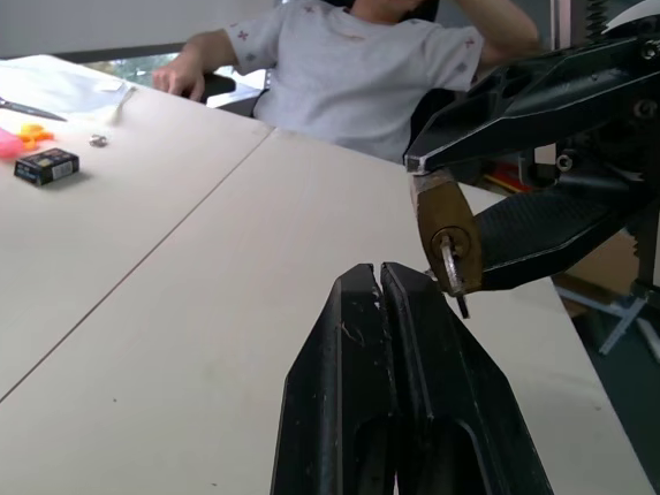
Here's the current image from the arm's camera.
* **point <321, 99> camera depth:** 91.8 centimetres
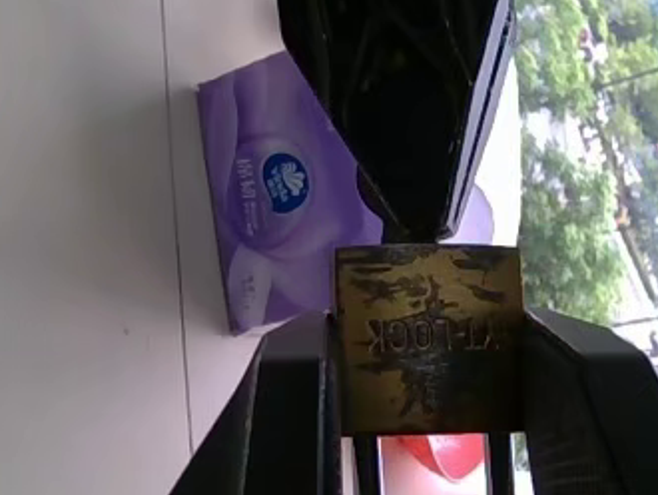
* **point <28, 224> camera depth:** 25.7 centimetres
